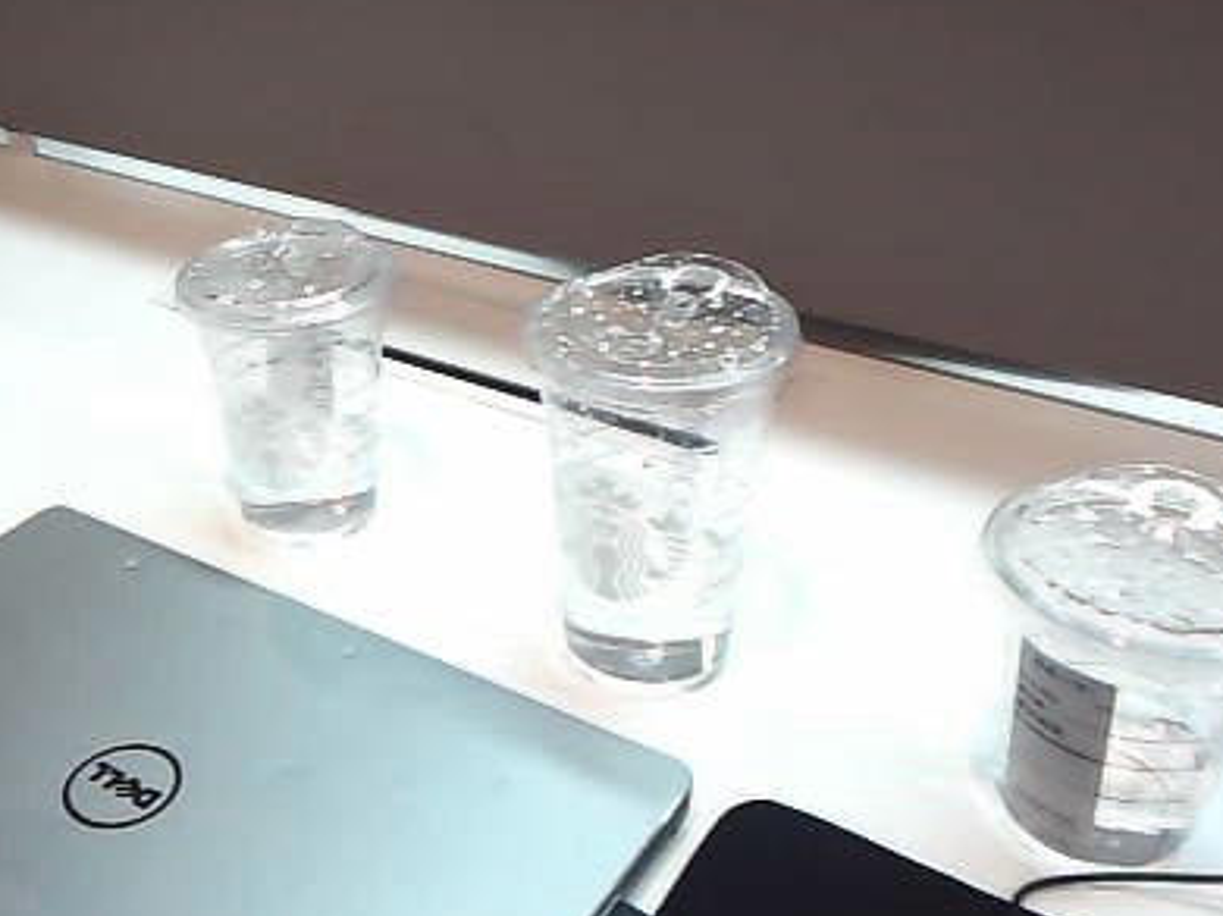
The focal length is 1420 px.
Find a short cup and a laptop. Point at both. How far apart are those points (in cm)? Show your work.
Short cup: at (1146, 663), depth ≈ 41.1 cm
Laptop: at (174, 807), depth ≈ 48.0 cm
Difference across the image ≈ 29.7 cm
Depth difference = 48.0 − 41.1 = 6.9 cm
Straight-line distance = √(difference across the image² + depth difference²) = √(29.7² + 6.9²) = 30.5 cm
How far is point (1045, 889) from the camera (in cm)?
45.9
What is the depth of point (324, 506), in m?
0.644
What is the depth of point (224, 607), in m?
0.576
